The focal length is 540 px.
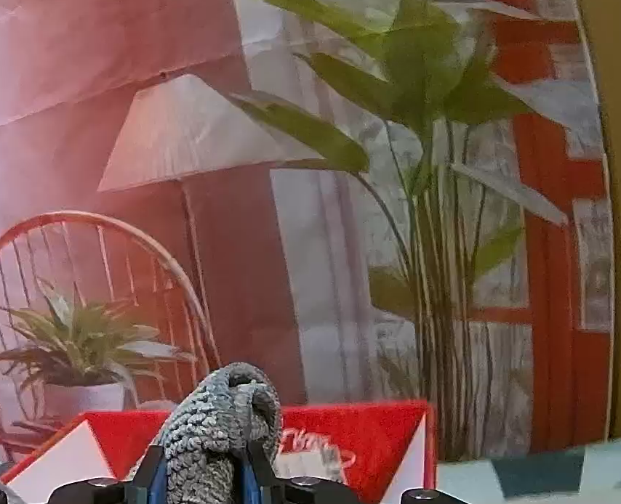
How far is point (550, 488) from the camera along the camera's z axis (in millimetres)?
446

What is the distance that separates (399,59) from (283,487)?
562 mm

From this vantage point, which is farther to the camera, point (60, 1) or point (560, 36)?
point (60, 1)

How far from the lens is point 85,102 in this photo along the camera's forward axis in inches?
25.65

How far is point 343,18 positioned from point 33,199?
47.8cm

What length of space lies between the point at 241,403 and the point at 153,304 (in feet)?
1.913

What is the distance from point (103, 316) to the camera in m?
0.705

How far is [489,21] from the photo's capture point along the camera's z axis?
555mm

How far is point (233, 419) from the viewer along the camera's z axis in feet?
0.438

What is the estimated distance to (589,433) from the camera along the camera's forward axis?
604 millimetres

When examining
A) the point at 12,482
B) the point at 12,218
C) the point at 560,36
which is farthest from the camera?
the point at 12,218

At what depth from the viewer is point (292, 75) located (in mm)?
606

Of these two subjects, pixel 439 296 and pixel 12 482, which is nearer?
pixel 12 482

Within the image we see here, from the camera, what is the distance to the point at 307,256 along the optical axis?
646 mm

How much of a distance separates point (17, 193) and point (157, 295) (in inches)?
10.24

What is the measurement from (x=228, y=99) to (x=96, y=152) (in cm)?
19.1

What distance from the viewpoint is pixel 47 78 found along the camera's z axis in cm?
65.4

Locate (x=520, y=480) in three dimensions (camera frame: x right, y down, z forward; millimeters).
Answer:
(214, 211, 472)

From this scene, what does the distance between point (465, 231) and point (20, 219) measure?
592mm

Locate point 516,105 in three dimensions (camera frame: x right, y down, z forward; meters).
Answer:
(0.235, -0.168, 0.569)

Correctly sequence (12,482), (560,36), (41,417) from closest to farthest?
(12,482) → (560,36) → (41,417)

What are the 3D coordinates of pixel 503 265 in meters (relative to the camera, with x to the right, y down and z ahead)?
(0.223, 0.010, 0.602)
